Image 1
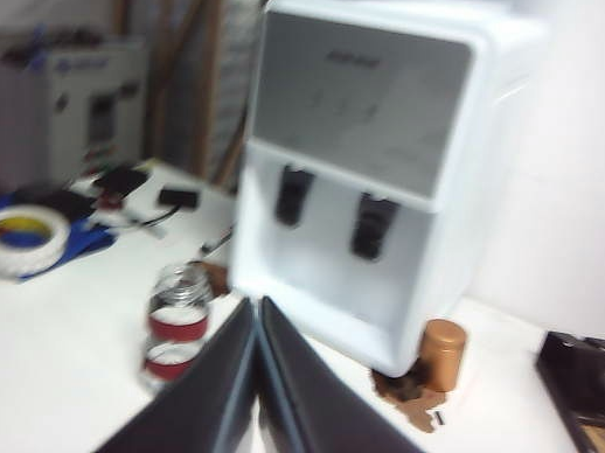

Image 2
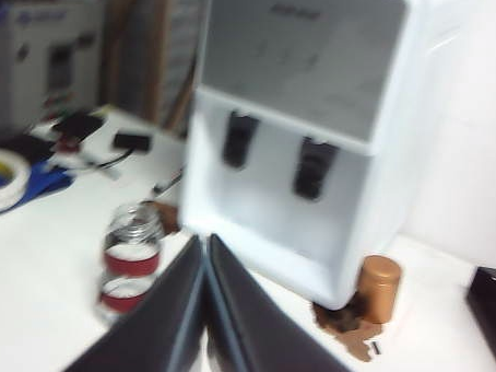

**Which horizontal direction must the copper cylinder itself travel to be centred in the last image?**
Left.

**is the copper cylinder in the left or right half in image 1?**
Right.

